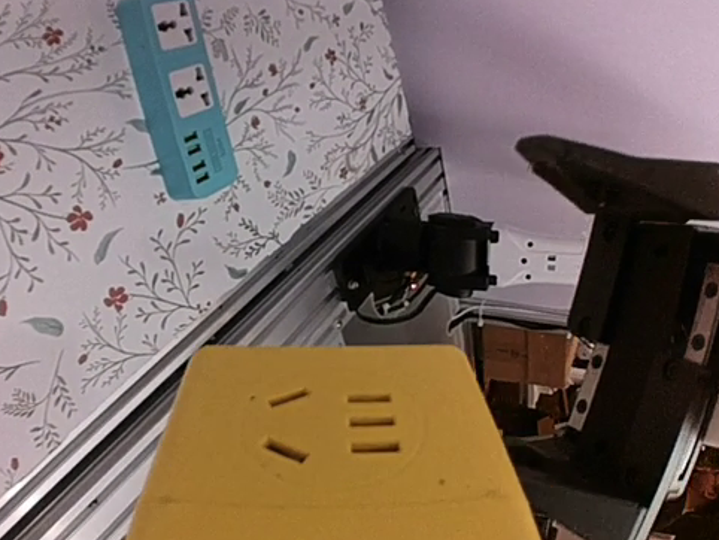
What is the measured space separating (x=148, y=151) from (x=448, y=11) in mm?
462

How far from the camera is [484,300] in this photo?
86.9 cm

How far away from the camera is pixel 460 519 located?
64 mm

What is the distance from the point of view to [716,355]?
153 mm

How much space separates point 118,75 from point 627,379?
0.350 m

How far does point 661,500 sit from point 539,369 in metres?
0.828

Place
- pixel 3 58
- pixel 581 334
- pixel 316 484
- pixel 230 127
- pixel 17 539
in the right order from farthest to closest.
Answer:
pixel 230 127 → pixel 17 539 → pixel 3 58 → pixel 581 334 → pixel 316 484

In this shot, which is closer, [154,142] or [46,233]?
[46,233]

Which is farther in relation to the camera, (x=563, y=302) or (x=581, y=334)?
(x=563, y=302)

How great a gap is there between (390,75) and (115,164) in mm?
409

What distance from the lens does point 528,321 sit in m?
0.824

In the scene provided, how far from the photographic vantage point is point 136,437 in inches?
13.76

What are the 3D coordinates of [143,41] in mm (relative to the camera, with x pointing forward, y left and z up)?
(298, 144, 155)

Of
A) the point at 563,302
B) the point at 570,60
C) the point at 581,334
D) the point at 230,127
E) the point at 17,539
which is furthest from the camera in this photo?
the point at 563,302

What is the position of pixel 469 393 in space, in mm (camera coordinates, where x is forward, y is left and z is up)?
(91, -20, -23)

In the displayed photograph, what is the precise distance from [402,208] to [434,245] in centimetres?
11.7

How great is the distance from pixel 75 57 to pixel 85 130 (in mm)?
51

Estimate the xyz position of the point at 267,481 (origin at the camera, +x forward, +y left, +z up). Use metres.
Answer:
(0.068, 0.013, -0.030)

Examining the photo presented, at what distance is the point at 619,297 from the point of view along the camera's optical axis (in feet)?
0.613

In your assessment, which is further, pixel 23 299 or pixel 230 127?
pixel 230 127

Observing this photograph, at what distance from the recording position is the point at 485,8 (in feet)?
1.921

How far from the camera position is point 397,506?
6.5cm

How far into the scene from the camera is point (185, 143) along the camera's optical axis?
332mm
